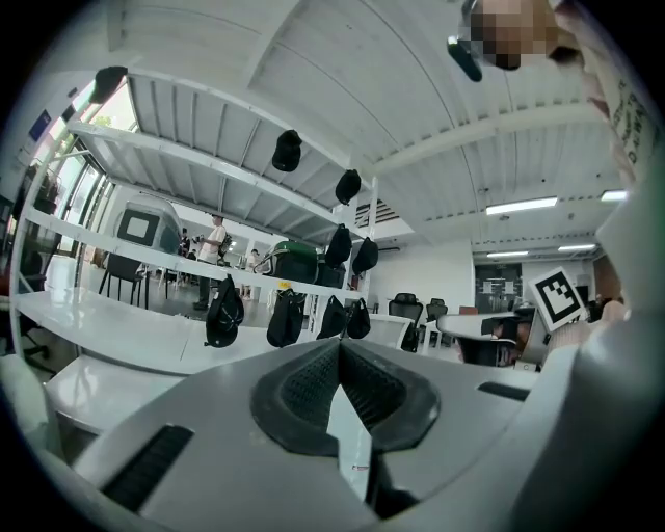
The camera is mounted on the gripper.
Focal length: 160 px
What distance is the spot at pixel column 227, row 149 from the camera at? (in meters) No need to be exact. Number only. 0.86
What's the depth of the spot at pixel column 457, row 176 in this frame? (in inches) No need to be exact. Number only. 73
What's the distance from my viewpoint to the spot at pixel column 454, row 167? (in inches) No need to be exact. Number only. 68
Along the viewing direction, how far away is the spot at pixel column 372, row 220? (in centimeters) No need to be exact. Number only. 117
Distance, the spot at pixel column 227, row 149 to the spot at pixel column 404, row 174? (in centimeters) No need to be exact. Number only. 234
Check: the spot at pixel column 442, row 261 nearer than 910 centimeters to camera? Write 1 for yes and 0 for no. 1
